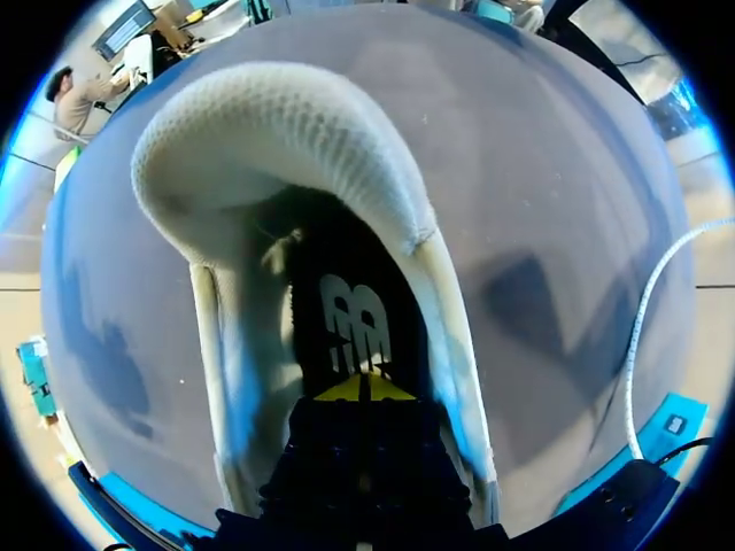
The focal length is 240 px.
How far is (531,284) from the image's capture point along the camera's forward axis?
0.443ft

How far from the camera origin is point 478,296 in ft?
0.45

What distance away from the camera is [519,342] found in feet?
0.44

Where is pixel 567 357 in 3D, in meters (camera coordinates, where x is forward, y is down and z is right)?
(0.132, 0.059, 0.157)

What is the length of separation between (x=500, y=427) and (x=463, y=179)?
17.5cm

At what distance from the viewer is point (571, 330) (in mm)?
133

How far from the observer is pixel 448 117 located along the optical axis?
0.14 m

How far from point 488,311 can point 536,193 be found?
96 millimetres

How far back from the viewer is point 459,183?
0.14 meters

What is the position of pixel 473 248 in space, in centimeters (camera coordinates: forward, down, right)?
(13.7, -2.0, 6.6)

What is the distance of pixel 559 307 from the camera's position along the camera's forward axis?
134 millimetres

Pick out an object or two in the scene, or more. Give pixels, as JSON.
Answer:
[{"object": "black insole", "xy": [349, 328]}]

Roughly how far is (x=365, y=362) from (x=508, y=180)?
148 millimetres

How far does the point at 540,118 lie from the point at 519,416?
24.9 centimetres

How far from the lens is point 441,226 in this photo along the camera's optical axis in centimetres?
13.7
